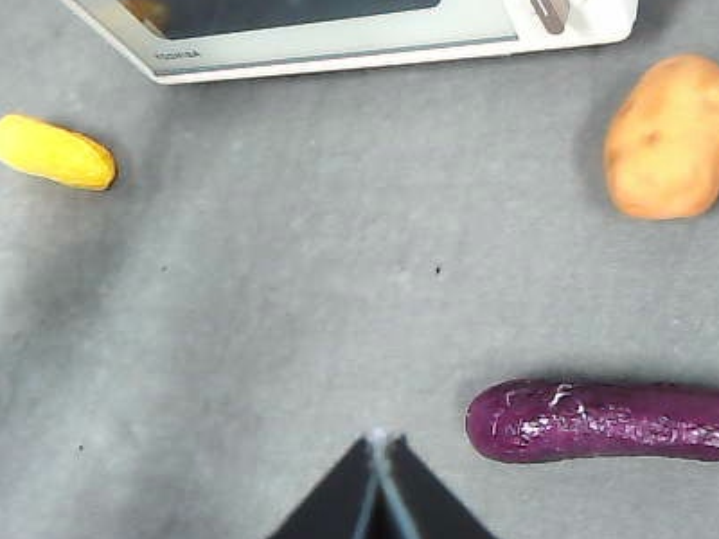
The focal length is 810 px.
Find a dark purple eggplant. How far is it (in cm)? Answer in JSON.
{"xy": [522, 419], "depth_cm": 39.3}
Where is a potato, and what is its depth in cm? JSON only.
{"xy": [678, 132], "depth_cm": 39.9}
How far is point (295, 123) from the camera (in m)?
0.589
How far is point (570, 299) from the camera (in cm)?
45.0
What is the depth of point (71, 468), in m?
0.558
